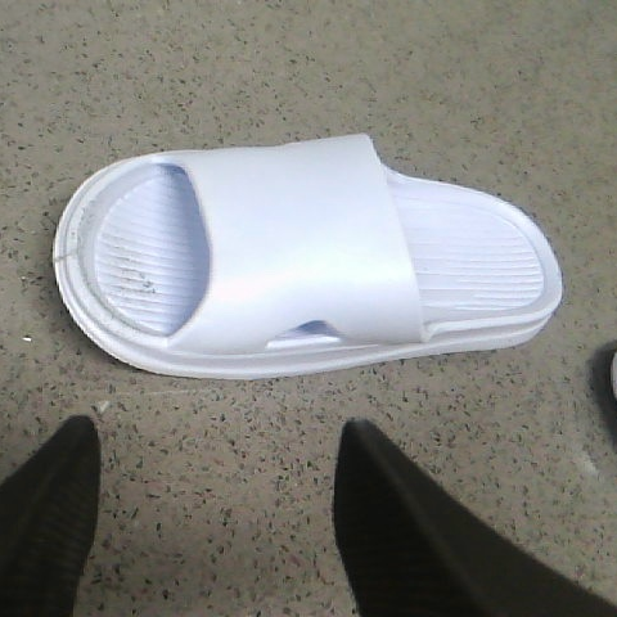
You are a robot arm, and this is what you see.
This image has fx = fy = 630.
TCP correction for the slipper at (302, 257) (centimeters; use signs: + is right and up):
(3.0, 0.1)
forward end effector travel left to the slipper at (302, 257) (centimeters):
11.8
